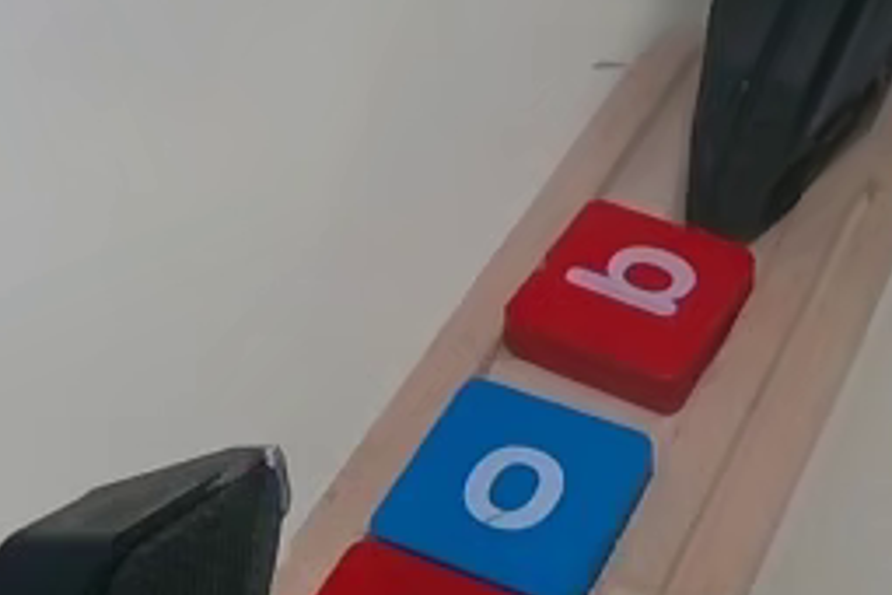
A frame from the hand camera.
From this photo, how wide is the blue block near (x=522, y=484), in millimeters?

31

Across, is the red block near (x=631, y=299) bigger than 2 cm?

Yes

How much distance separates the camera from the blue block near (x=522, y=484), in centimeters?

18.9

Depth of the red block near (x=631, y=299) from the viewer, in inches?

8.3

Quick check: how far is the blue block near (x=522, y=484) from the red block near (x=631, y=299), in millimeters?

38

